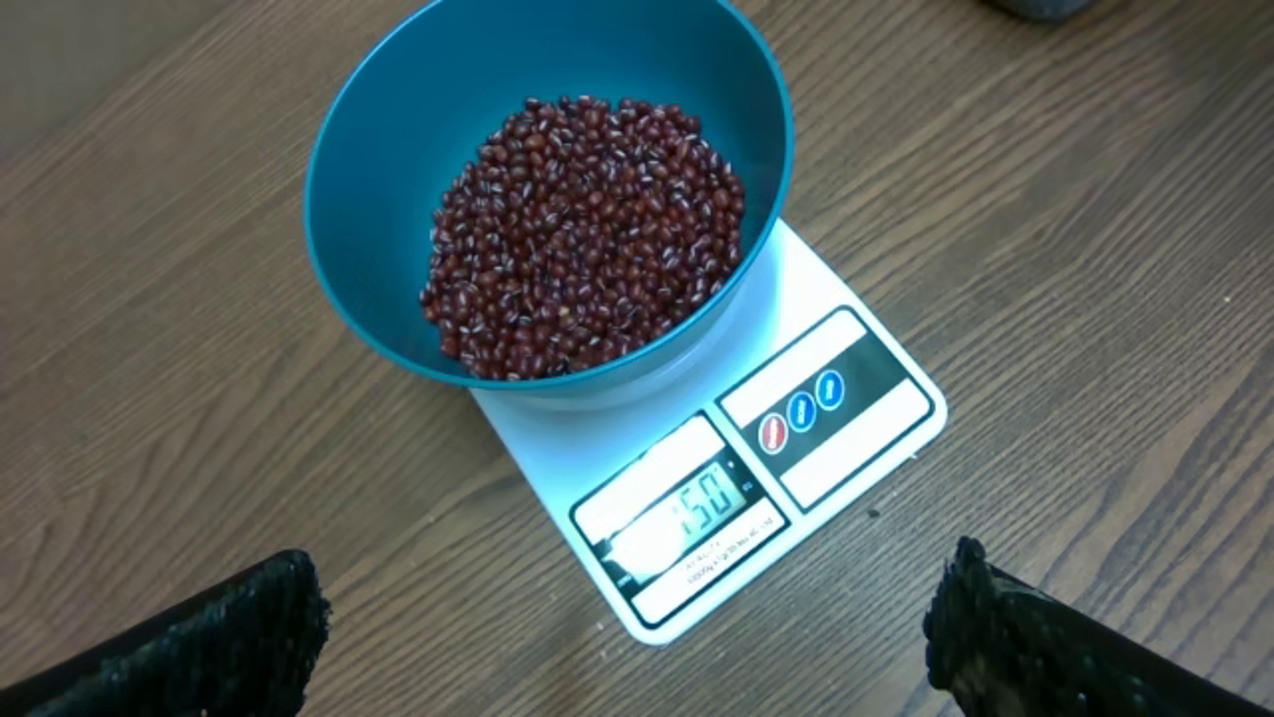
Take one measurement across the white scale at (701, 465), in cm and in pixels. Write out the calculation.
True size ~ 15.2 cm
Edge pixels: (558, 525), (873, 315)
Apparent size = sqrt((873 - 558)**2 + (525 - 315)**2) = 379 px
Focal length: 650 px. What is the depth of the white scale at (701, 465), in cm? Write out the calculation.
Distance from the camera = focal length * true size / apparent size = 650 * 15.2 / 379 = 26.1 cm
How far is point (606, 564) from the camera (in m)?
0.249
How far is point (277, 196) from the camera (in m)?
0.362
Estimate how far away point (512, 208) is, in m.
0.270
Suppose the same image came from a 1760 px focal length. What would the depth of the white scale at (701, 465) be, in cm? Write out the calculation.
Distance from the camera = focal length * true size / apparent size = 1760 * 15.2 / 379 = 70.6 cm
